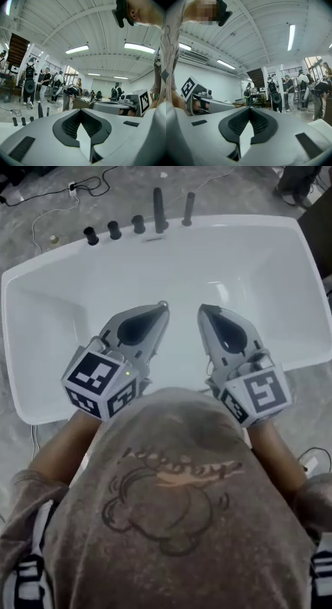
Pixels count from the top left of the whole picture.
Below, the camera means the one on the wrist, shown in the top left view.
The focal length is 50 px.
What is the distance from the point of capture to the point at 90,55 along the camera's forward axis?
2.41 m

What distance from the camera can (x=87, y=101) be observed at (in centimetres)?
128.9

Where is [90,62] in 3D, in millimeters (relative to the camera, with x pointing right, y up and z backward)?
(532, 1392, -3095)

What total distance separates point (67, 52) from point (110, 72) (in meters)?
3.33

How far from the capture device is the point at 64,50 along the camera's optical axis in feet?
7.87

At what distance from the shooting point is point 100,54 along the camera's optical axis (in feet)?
6.98

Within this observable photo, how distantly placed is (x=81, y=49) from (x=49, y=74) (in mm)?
1834

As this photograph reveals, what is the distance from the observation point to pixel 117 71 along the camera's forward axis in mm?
3278

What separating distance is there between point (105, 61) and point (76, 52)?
1705 millimetres

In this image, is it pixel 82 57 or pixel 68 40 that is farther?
pixel 82 57

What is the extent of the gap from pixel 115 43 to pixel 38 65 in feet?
11.31

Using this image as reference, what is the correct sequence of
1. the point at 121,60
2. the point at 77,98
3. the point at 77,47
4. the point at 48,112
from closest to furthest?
the point at 48,112, the point at 77,98, the point at 77,47, the point at 121,60

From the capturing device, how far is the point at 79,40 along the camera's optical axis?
1.56 metres

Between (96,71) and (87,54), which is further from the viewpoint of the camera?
(96,71)

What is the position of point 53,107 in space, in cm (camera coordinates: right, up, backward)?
(-124.1, -103.8, -171.4)

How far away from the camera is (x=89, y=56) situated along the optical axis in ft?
8.02

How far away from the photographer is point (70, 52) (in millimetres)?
1983
